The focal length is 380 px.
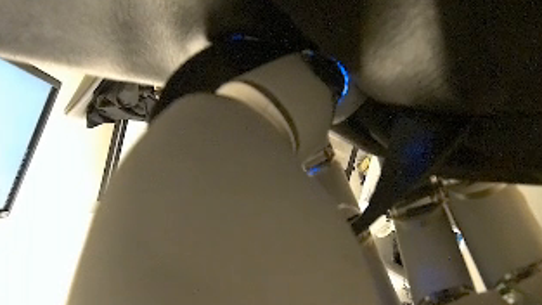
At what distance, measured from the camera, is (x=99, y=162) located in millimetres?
2127

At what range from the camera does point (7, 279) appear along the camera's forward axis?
2.034 m

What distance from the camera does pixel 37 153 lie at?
2.071m

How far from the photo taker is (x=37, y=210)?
6.792 ft
